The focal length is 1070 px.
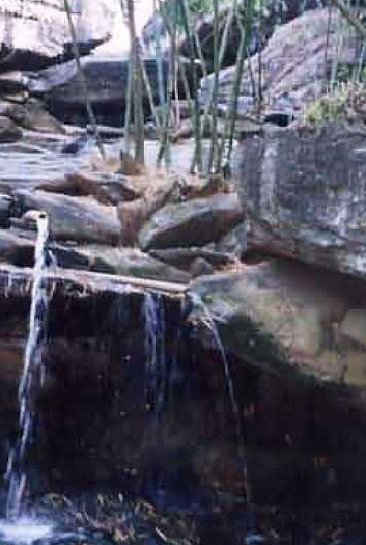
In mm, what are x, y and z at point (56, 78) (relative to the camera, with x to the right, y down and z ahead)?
(-1001, -1534, 8463)

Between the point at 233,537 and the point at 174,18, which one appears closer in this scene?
the point at 233,537

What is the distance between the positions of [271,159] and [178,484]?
147 centimetres

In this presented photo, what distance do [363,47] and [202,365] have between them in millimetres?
2597

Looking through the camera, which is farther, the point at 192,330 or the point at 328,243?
the point at 192,330

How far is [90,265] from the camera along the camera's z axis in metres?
4.05

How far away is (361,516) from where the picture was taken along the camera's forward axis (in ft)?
12.1

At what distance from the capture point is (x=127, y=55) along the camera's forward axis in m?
8.28

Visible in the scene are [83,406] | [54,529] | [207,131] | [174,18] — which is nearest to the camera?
[54,529]

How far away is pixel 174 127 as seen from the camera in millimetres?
6451

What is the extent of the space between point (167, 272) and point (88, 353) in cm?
43

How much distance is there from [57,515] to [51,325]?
2.19ft

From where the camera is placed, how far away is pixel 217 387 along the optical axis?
386cm

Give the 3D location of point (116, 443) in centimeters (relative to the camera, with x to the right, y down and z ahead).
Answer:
(-25, 65, 406)

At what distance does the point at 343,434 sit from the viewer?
3.64 metres

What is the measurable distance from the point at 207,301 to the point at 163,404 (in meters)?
0.75

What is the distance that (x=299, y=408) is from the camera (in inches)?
144

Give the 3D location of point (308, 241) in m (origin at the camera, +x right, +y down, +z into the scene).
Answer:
(0.35, -0.09, 2.96)

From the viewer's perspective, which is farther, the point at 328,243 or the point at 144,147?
the point at 144,147

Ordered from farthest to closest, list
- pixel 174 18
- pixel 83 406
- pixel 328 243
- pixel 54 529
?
pixel 174 18 → pixel 83 406 → pixel 54 529 → pixel 328 243

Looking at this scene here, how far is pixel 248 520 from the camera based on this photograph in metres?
3.87

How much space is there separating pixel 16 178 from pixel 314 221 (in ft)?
7.55

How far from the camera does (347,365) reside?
3.17 meters
